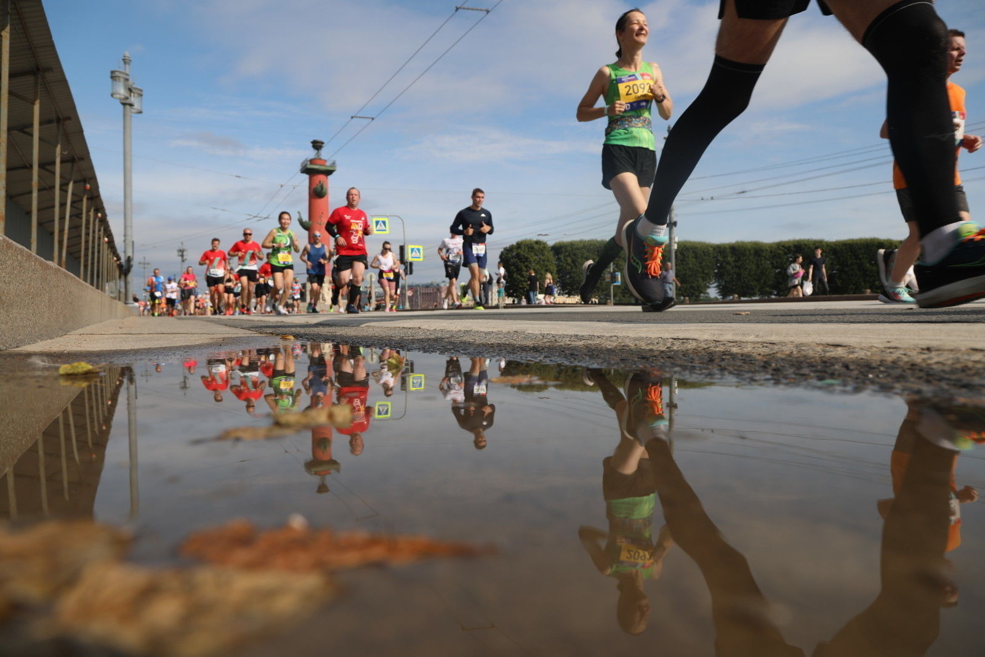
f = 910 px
| the black compression sleeve at (x=699, y=130) vs the running shoe at (x=643, y=263) nearer | The black compression sleeve. |
| point (x=933, y=222) camera distance | 124 centimetres. |
| distance camera to point (x=967, y=255) | 122 centimetres. |
| straight-line distance point (x=952, y=247) to the black compression sleeve at (x=699, y=130) | 55 centimetres. |
| point (x=952, y=247) range from camera | 123 centimetres. |
